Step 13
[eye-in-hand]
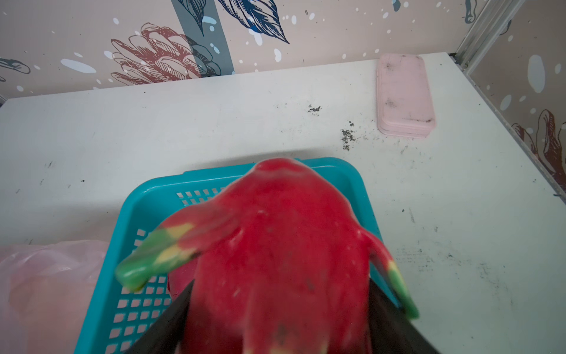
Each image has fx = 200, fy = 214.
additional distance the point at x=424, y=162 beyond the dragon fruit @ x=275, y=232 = 0.265 meters
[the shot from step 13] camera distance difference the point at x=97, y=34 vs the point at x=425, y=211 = 0.132 meters
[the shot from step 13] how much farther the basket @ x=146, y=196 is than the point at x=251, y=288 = 0.166 meters
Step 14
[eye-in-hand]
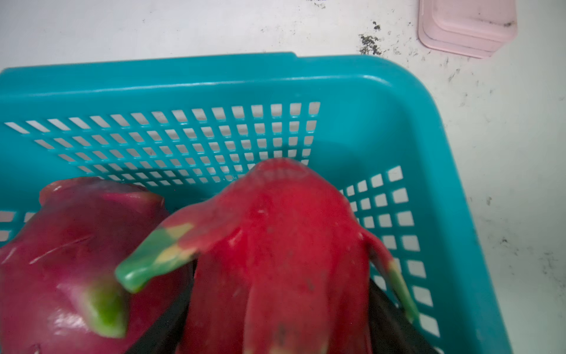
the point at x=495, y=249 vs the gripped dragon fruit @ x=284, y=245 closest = the gripped dragon fruit @ x=284, y=245
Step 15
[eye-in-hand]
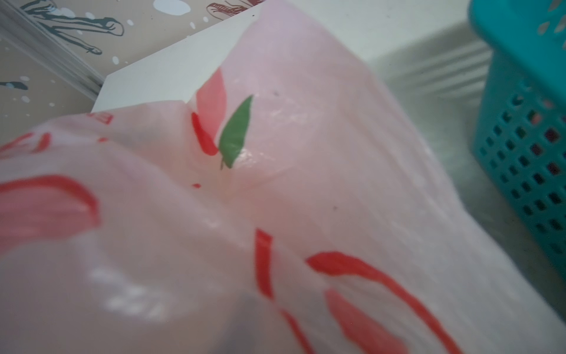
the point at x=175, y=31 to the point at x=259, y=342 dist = 0.526 meters
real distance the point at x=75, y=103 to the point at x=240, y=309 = 0.608 meters
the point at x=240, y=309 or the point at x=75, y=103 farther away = the point at x=75, y=103
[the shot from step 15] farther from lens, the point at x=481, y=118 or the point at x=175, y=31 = the point at x=175, y=31
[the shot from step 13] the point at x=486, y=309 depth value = 0.235 meters
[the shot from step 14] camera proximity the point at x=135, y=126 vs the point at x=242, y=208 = the point at x=242, y=208
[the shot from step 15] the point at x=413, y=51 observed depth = 0.219 meters
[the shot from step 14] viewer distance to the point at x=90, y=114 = 0.102 meters
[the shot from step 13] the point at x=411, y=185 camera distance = 0.318 meters
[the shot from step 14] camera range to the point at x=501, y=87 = 0.219 meters
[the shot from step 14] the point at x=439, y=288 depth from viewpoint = 0.083 meters
